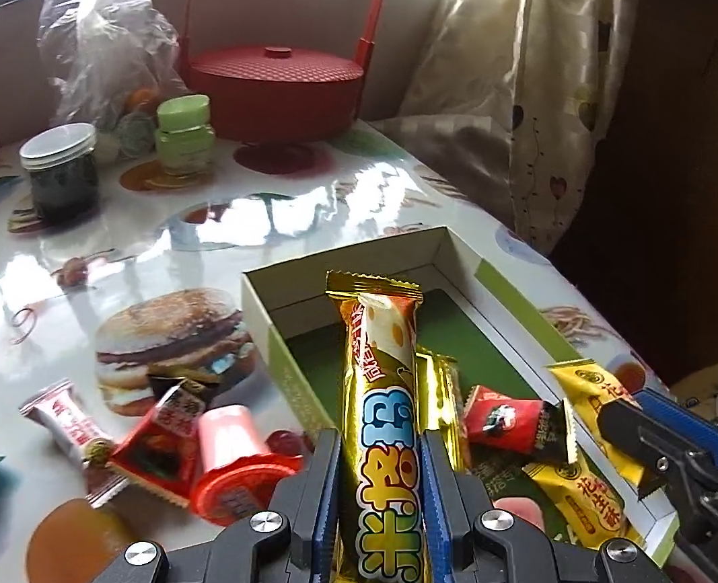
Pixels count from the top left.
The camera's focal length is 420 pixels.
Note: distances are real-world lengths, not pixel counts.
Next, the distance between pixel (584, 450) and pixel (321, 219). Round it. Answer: 25 centimetres.
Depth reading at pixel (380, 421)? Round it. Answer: 11 centimetres.
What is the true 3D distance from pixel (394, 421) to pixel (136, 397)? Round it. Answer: 15 centimetres.
